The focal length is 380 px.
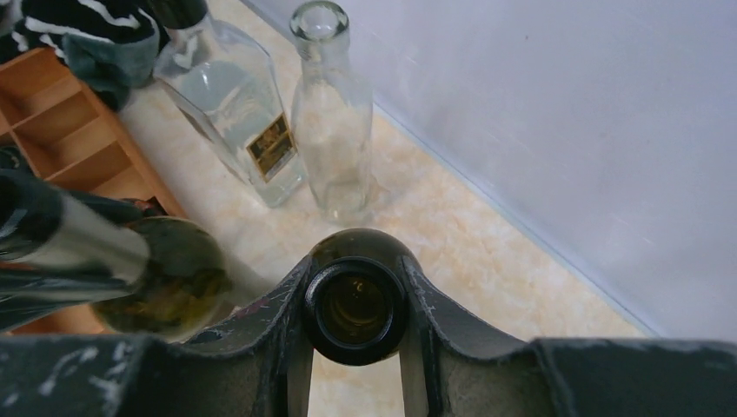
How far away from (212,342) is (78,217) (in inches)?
4.04

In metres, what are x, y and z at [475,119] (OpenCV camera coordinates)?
(0.108, -0.093, 0.380)

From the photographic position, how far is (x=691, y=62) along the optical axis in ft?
0.693

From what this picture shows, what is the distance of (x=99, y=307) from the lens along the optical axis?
0.183 meters

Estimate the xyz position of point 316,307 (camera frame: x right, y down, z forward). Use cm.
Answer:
(-1.3, 2.4, 9.2)

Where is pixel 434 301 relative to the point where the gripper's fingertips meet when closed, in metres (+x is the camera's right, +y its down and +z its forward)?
(0.021, 0.003, -0.053)

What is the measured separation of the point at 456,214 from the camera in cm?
42.5

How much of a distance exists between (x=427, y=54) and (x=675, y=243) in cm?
27.3

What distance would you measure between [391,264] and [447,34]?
274 mm

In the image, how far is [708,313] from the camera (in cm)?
33.1

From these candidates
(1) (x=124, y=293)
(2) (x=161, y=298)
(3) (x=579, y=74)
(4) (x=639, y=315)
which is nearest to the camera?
(1) (x=124, y=293)

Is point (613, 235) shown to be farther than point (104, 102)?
No

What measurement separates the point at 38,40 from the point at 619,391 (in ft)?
1.986

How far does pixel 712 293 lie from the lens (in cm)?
31.4

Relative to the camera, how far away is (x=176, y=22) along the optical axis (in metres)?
0.210

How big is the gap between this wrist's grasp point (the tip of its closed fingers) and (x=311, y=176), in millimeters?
179

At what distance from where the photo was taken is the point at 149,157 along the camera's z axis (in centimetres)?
44.7

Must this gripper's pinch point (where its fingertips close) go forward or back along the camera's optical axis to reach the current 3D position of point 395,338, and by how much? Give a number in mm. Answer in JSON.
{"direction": "back", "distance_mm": 57}

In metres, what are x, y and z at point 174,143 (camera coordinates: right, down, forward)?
(-0.236, -0.082, 0.453)

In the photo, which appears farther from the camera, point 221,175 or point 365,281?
point 221,175

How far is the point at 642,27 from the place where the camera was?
217 mm

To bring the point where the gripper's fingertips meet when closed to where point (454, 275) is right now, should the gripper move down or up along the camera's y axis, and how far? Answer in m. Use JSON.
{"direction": "down", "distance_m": 0.049}

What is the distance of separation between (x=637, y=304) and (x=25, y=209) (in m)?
0.481

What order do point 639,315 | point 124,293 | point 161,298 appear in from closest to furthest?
point 124,293 → point 161,298 → point 639,315

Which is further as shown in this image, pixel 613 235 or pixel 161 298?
pixel 613 235

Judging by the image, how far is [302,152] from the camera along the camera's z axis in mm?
283
